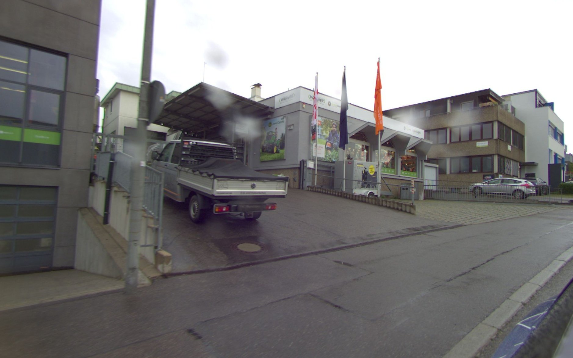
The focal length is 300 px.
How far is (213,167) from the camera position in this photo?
7552mm

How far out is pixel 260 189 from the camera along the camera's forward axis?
23.2 feet

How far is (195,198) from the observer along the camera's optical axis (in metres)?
7.24

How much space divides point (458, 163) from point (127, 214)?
33.9 metres

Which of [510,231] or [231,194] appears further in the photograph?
[510,231]

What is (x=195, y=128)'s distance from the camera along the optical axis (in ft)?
87.5

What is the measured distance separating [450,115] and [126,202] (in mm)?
34653

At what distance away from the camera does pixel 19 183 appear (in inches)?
346

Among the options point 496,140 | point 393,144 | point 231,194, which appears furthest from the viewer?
point 496,140

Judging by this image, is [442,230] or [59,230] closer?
[442,230]

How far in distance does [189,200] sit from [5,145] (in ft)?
20.0

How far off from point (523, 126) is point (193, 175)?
40536 millimetres

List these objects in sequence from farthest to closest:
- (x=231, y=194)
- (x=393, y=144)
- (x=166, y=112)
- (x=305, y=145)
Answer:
(x=393, y=144) > (x=166, y=112) > (x=305, y=145) > (x=231, y=194)

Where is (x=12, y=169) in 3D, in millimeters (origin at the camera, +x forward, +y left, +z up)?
(8714, 7941, 268)

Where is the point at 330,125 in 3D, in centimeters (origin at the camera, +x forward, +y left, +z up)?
(1858, -267, 316)

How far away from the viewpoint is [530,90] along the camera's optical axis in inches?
1422

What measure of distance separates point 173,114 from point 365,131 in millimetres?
13876

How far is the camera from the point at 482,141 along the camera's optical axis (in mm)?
30484

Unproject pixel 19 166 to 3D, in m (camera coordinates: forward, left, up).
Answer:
(8.81, 7.83, 0.34)

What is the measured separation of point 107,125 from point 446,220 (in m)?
37.9

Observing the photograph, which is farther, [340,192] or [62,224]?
[340,192]

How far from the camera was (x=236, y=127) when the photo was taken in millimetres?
19909

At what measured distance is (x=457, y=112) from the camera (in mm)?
32419
